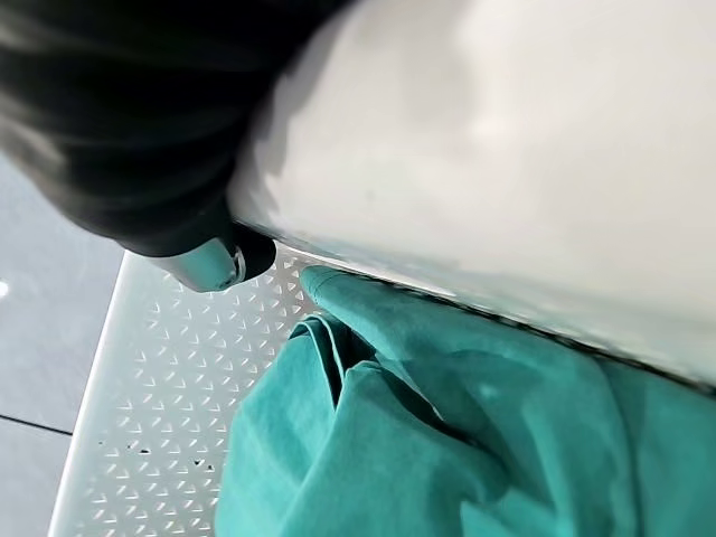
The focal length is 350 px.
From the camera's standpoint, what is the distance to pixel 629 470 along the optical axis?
7.4cm

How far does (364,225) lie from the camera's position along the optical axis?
6.5 centimetres

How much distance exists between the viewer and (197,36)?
0.050 metres

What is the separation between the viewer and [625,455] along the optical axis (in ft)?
0.243

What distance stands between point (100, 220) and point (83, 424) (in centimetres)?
15.5

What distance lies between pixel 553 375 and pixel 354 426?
48 mm

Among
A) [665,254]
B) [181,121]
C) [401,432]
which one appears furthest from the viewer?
[401,432]

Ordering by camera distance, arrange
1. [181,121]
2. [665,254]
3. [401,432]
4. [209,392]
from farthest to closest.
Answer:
[209,392] → [401,432] → [181,121] → [665,254]

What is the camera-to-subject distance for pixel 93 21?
4.5 centimetres

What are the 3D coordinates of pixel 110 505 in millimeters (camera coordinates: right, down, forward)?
(-114, 109, 176)

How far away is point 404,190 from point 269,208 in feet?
0.116

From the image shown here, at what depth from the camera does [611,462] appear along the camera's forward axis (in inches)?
2.92

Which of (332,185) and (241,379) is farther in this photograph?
(241,379)

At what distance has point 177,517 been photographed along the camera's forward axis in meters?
0.183

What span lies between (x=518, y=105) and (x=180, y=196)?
0.060 metres

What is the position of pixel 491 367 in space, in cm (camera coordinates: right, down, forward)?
(3.7, 2.0, 8.6)

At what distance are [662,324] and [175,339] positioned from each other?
0.588ft

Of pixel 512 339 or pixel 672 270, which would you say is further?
pixel 512 339

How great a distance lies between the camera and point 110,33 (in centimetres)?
4.6

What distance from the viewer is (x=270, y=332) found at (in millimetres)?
182

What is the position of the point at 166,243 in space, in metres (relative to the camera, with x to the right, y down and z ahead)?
(-0.039, -0.009, 0.079)

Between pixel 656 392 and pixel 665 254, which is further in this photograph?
pixel 656 392

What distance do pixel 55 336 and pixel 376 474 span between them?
477 mm
